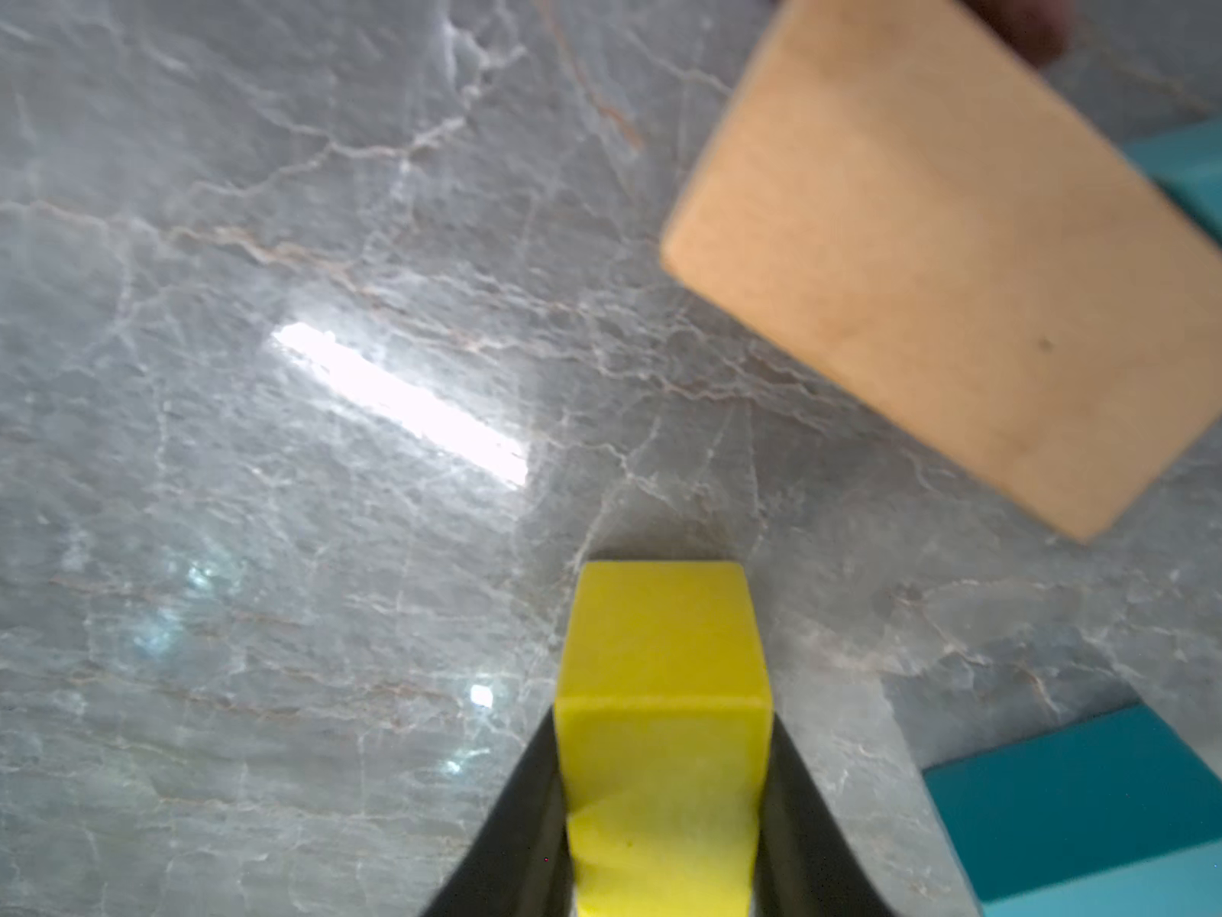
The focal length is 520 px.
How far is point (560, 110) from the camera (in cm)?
7.0
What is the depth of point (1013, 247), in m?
0.05
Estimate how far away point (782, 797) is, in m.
0.07
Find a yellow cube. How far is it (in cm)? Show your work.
Position in the image: (664, 708)
Endpoints: (557, 739), (769, 739)
Span in pixels = 769 - 557 = 212 px
Real span ~ 2.9 cm
Distance from the camera = focal length * real span / span in pixels = 520 * 2.9 / 212 = 7.1 cm
